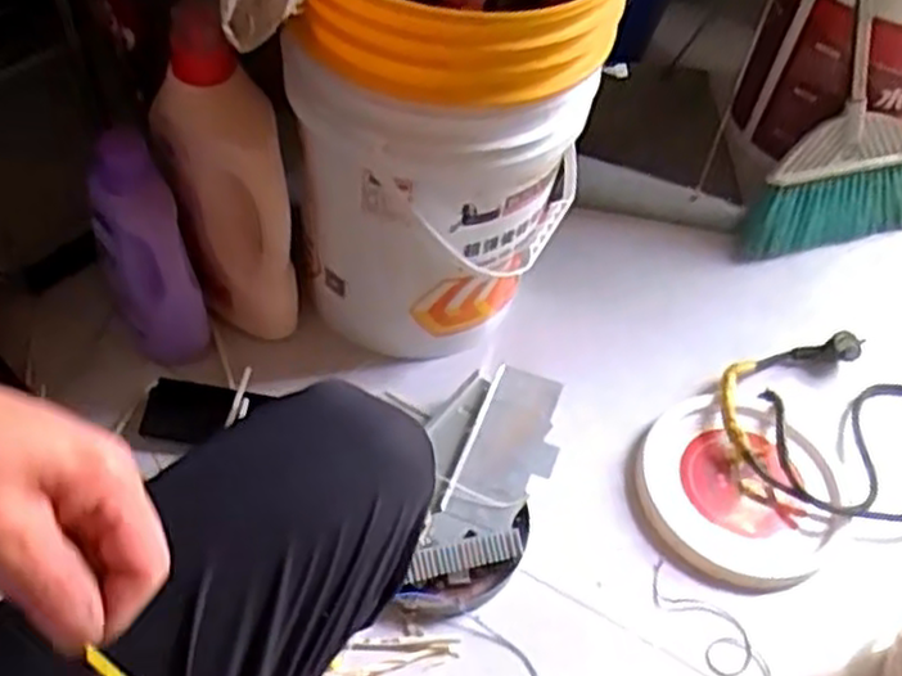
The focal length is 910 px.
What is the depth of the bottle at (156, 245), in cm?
98.4
